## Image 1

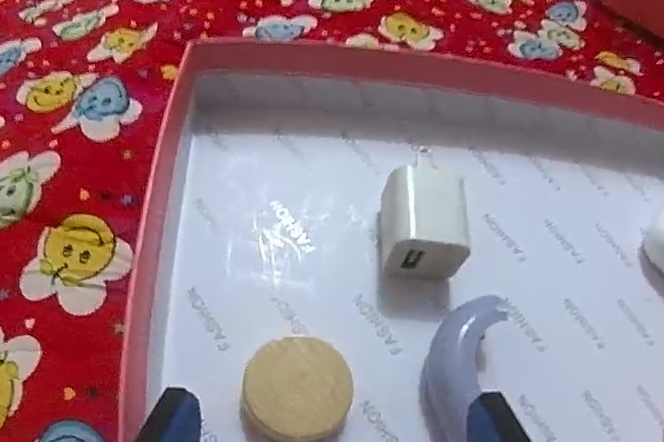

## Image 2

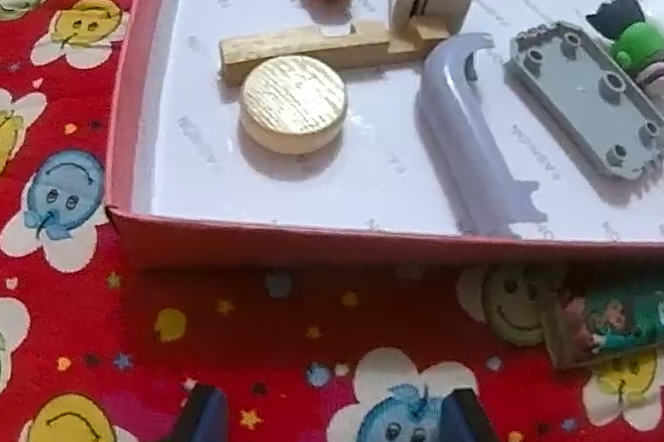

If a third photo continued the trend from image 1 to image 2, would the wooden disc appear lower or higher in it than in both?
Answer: higher
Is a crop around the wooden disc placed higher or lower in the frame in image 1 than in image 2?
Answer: lower
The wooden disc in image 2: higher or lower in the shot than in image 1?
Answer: higher
